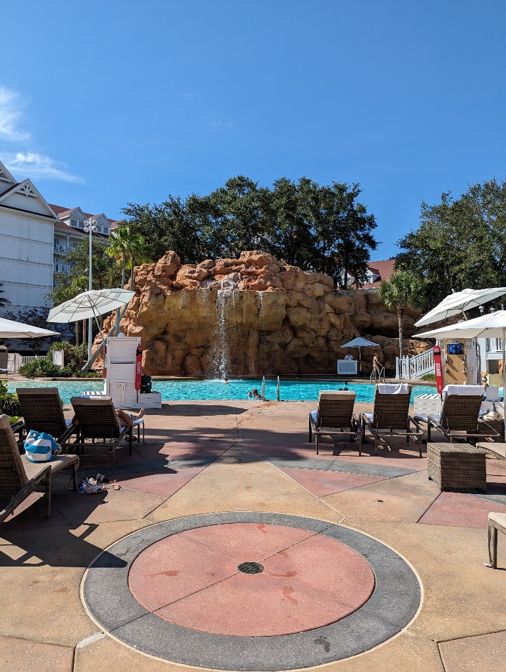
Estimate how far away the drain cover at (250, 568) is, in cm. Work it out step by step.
Edge pixels: (237, 568), (263, 568)
Physical size ≈ 20.7 cm
Size in the image = 263 − 237 = 26 px
Focal length ≈ 470 px
Depth = focal length × physical size / size in the image = 470 × 20.7 / 26 = 374.2 cm
